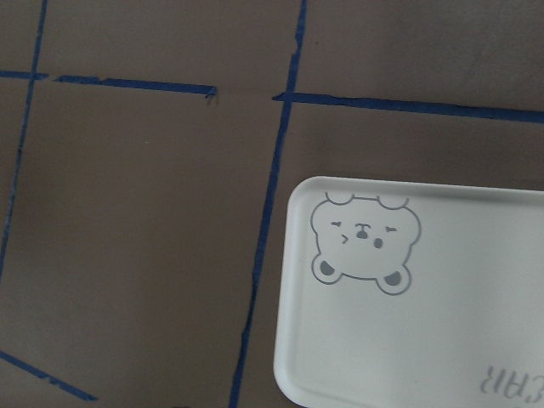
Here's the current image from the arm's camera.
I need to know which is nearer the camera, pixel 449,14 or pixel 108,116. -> Pixel 449,14.
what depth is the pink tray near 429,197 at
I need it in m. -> Not in frame.
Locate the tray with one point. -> 476,341
